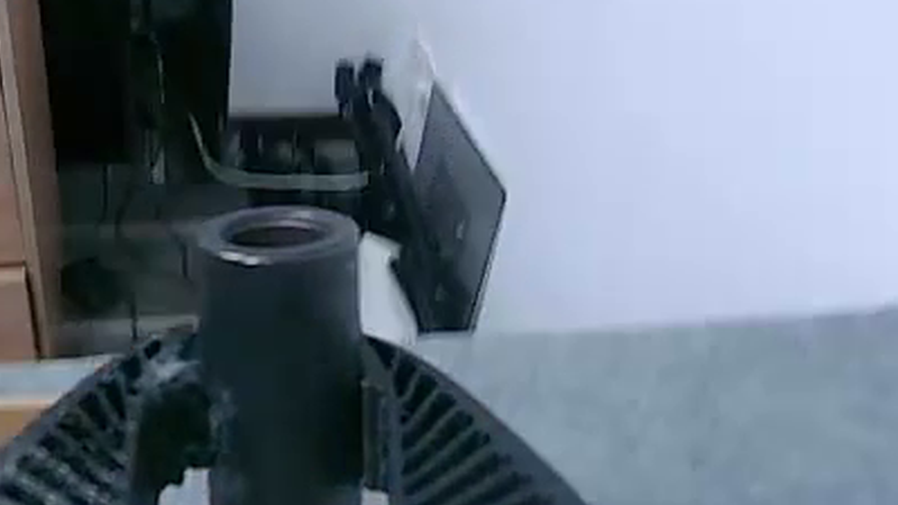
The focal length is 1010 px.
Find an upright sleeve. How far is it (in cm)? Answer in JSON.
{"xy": [279, 322], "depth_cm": 11.4}
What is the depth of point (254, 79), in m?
1.61
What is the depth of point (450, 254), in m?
1.29
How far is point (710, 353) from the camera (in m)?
0.53
